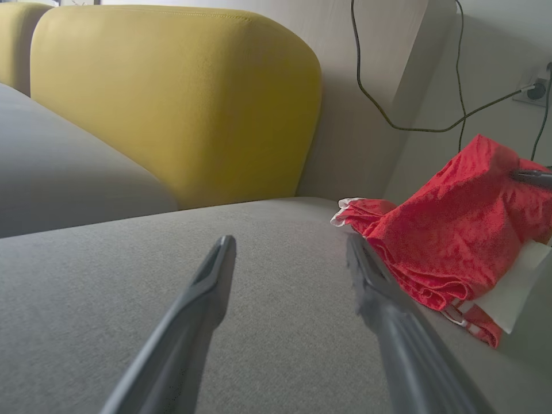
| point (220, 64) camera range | 48.5 centimetres |
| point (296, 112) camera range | 61.4 centimetres |
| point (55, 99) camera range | 86.8 centimetres |
